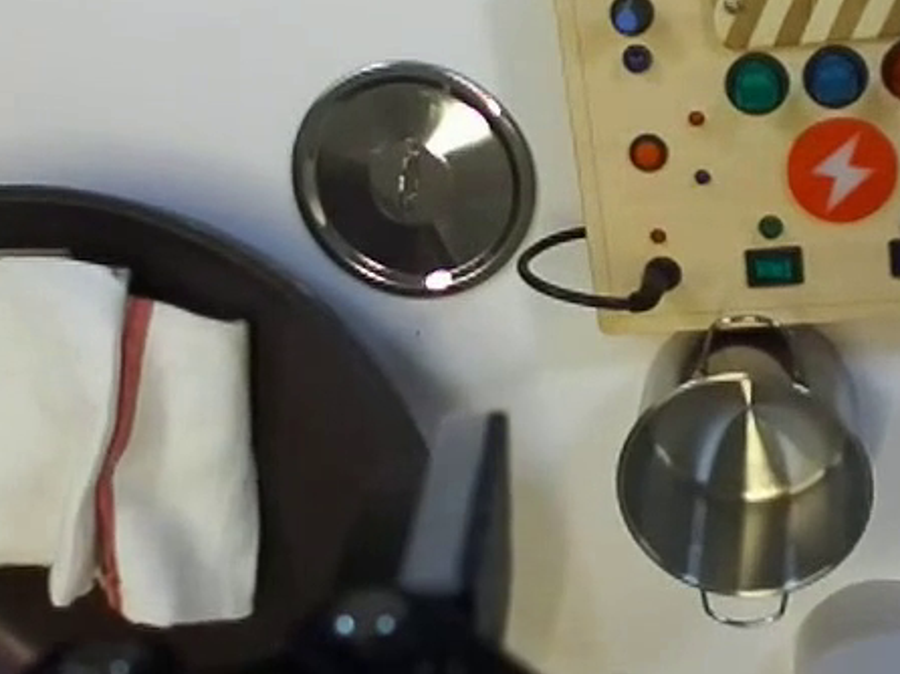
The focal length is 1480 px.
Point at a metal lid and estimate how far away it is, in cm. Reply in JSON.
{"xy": [416, 178], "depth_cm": 59.3}
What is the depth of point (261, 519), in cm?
68.3
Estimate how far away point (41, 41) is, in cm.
60.1
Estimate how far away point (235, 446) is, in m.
0.654
